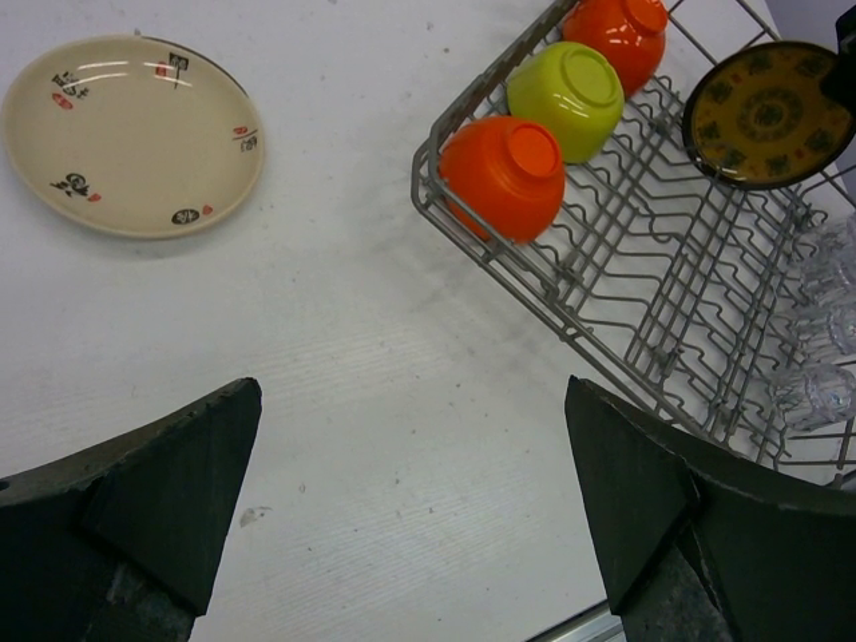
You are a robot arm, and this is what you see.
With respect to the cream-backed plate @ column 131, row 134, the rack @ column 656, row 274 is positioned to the right in the frame.
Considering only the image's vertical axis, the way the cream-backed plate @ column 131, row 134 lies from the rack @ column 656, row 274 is up.
